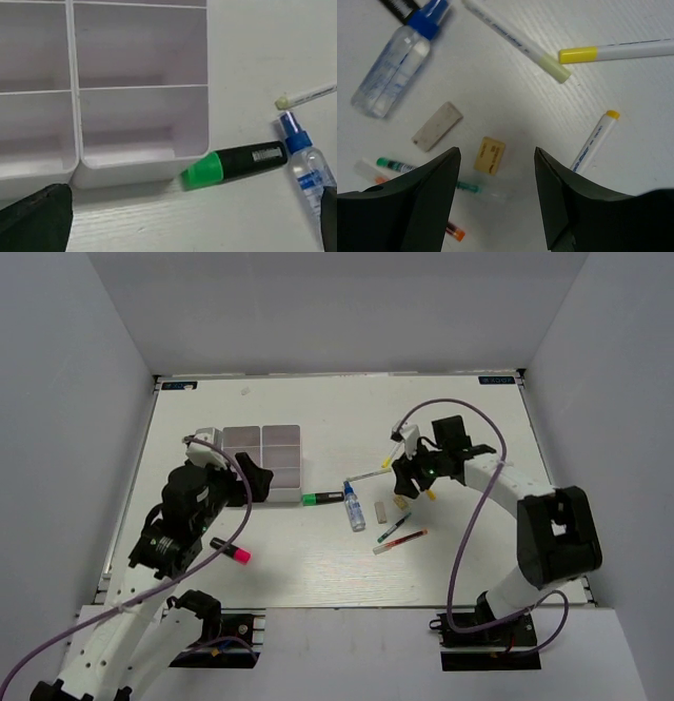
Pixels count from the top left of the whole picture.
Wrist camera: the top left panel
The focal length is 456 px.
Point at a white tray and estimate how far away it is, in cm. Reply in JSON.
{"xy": [67, 36], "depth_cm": 28.6}
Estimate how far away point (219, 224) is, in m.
0.398
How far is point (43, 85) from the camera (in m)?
0.372
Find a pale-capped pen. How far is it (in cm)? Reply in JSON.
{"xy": [319, 91], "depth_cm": 48.3}
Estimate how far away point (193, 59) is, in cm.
34.5
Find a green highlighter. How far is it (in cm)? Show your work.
Location: (234, 166)
Edges: (229, 148), (236, 179)
Apparent span = √((236 − 229)² + (179 − 148)²) = 32 px
Physical span ≈ 2.8 cm
Depth = focal length × physical span ÷ apparent span = 456 × 2.8 ÷ 32 = 39.9 cm
